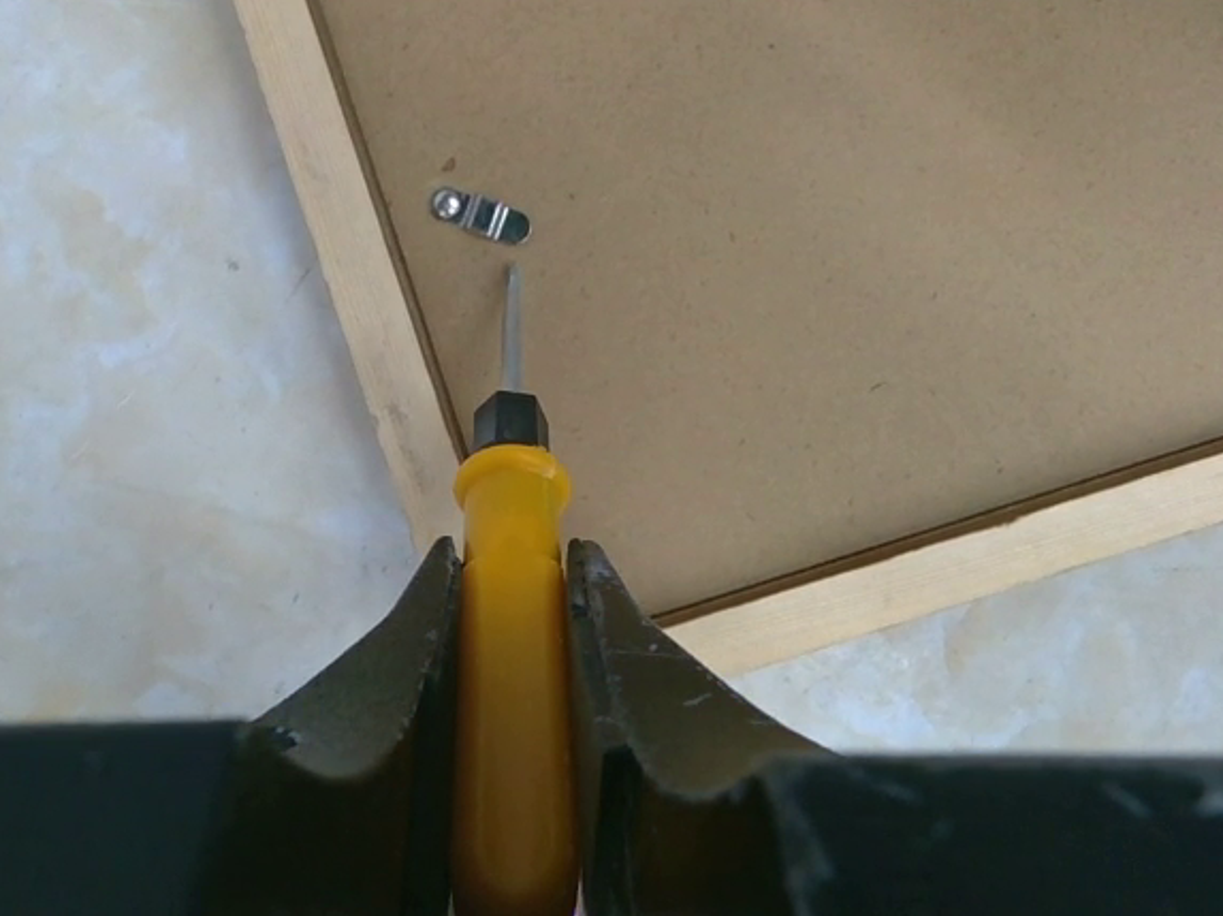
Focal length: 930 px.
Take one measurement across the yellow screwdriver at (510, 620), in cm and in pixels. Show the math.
Physical span ≈ 1.4 cm
Edges: (462, 620), (566, 620)
Apparent span = 566 - 462 = 104 px
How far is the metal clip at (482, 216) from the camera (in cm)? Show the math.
Physical span ≈ 2.2 cm
Edges: (432, 200), (527, 232)
Apparent span = √((527 - 432)² + (232 - 200)²) = 100 px
Distance from the camera = focal length · physical span / apparent span = 930 · 2.2 / 100 = 20.5 cm
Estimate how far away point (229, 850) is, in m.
0.04
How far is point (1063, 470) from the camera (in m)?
0.20
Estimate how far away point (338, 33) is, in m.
0.20
